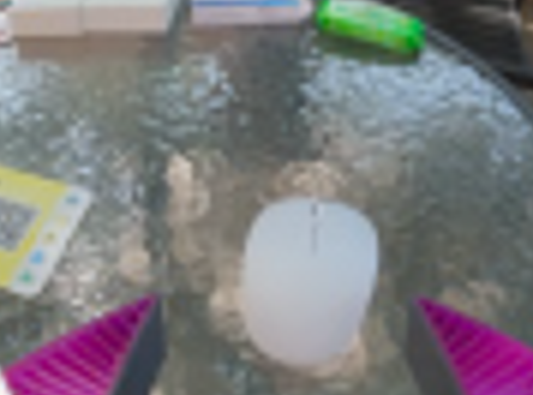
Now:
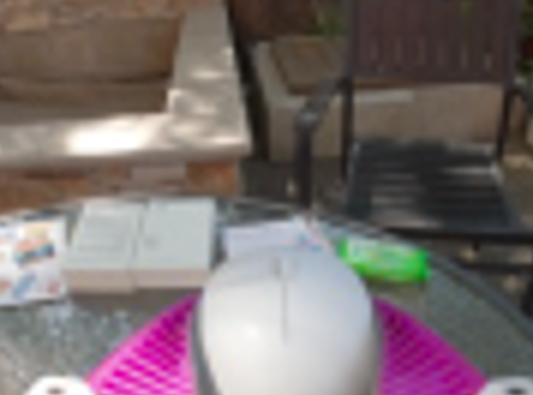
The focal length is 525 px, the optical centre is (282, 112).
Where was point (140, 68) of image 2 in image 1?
out of view
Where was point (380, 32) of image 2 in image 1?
out of view
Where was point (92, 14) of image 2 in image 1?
out of view
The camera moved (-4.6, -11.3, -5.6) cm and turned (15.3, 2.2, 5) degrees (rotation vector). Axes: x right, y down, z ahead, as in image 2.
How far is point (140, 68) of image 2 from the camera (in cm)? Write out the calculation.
Match in image 1: out of view, so can't triangulate
Estimated depth ≈ 318.9 cm
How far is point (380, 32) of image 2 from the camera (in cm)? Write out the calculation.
Match in image 1: out of view, so can't triangulate
Estimated depth ≈ 140.6 cm
